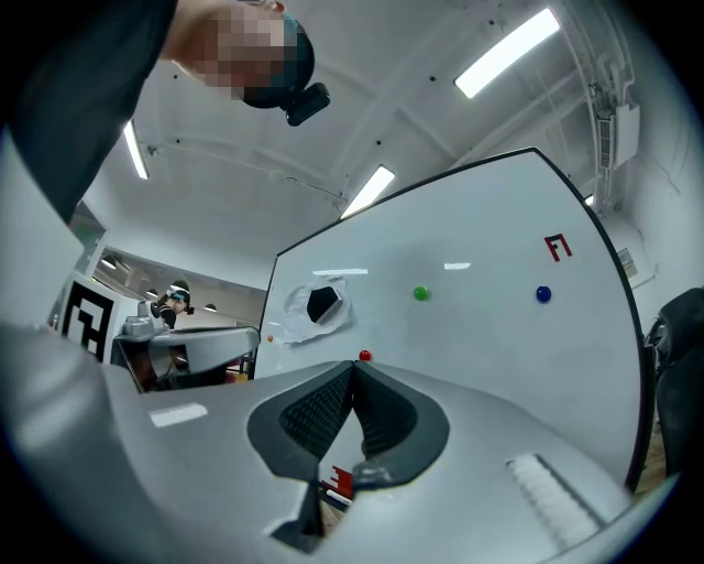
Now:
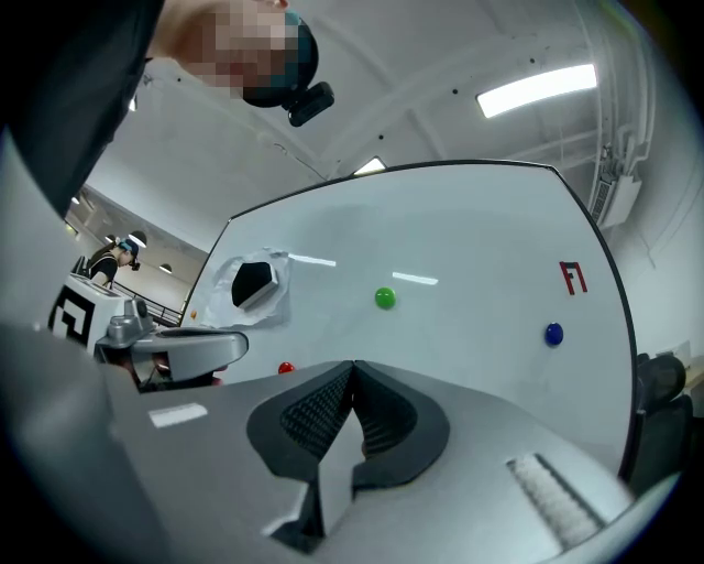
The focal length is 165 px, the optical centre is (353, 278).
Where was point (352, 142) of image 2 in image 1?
[354, 155]
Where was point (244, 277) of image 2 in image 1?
[316, 300]
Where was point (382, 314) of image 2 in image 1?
[421, 305]
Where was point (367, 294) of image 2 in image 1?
[408, 292]
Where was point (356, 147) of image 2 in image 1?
[359, 158]
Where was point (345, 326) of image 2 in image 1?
[399, 317]
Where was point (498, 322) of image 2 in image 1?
[500, 292]
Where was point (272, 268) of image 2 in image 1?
[334, 289]
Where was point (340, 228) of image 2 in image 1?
[377, 249]
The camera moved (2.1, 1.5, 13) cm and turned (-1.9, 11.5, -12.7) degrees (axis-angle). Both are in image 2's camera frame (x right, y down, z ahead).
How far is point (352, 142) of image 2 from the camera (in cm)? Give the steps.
Same point in image 1: (354, 155)
Lens distortion: too large to triangulate
Depth by eye: about 190.6 cm
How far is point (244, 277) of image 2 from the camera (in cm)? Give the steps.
Same point in image 1: (316, 300)
Lens distortion: too large to triangulate
Depth by eye: about 32.0 cm
